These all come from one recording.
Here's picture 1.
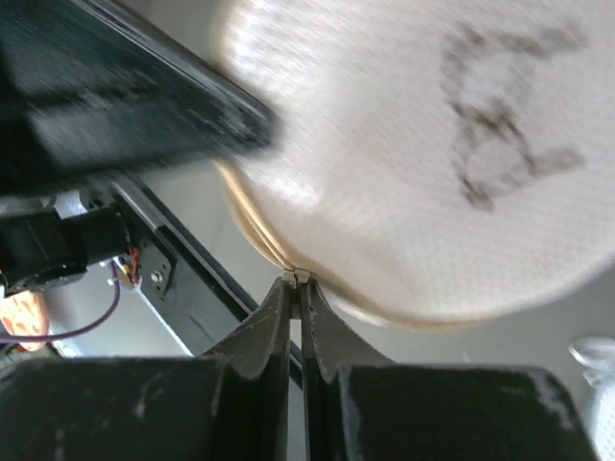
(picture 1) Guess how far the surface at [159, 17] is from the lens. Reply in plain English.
33.5 centimeters.
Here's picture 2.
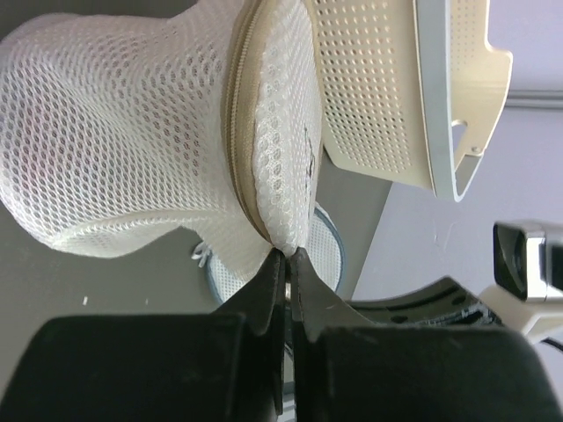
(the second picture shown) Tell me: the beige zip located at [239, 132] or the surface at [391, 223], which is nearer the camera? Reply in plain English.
The beige zip located at [239, 132] is closer.
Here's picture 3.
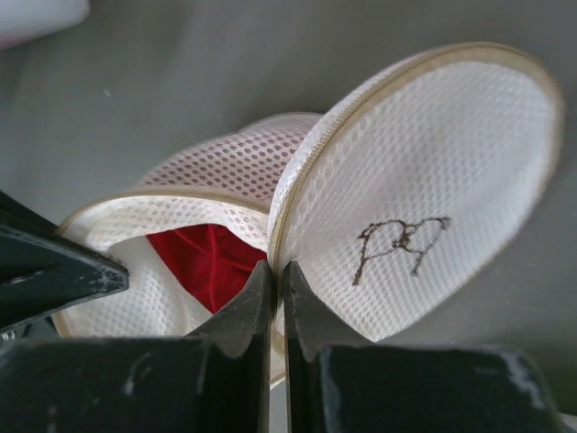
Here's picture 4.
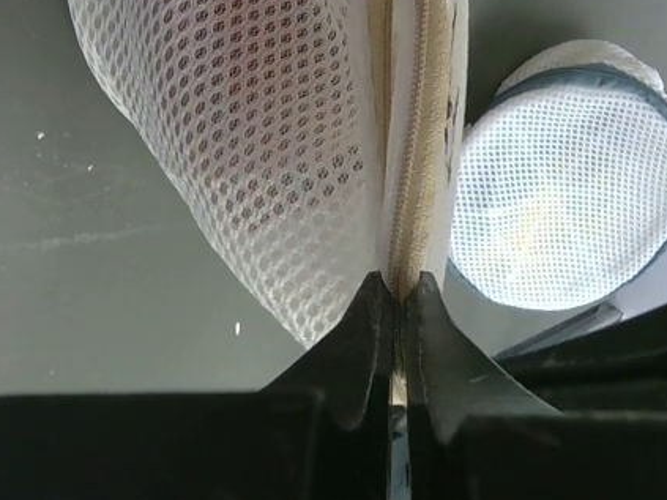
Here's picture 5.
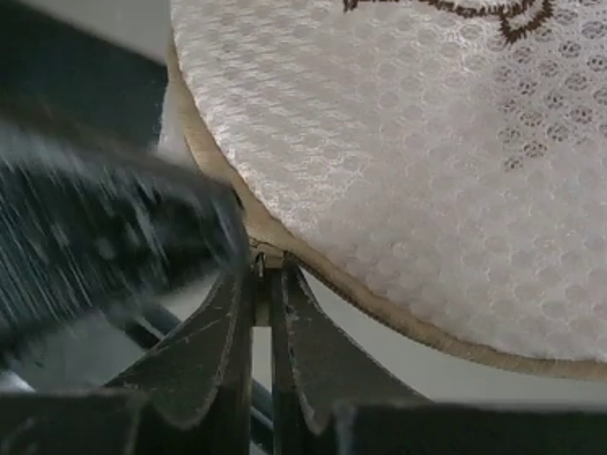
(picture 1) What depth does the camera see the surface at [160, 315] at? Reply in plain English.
Around 49.6 centimeters.
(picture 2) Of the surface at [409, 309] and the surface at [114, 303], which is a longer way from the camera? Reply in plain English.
The surface at [114, 303] is the farther one.
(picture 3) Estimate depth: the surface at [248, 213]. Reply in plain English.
It's about 16.7 centimeters away.
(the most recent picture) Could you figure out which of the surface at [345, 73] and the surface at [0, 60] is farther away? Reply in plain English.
The surface at [0, 60] is the farther one.
